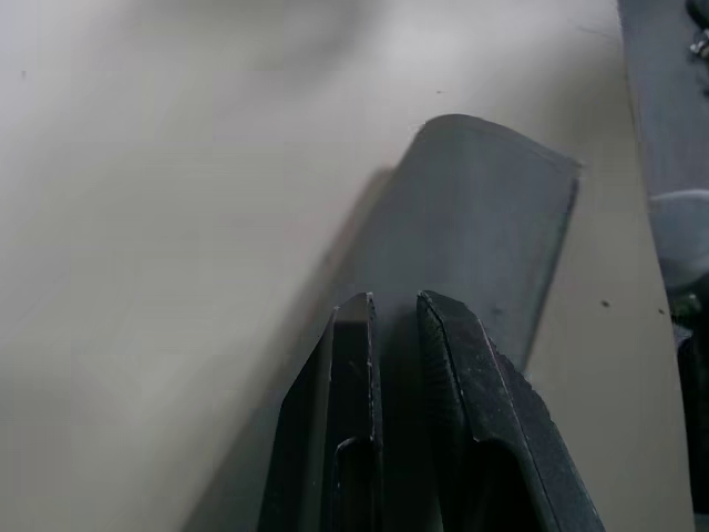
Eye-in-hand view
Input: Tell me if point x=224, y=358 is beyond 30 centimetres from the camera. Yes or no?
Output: No.
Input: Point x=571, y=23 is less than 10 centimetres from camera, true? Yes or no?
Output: No.
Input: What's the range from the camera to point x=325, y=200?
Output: 16.1 centimetres.
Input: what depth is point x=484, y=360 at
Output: 6.9 centimetres.
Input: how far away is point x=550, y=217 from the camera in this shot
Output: 13.2 centimetres.
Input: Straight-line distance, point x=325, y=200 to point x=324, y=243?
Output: 2.0 centimetres.
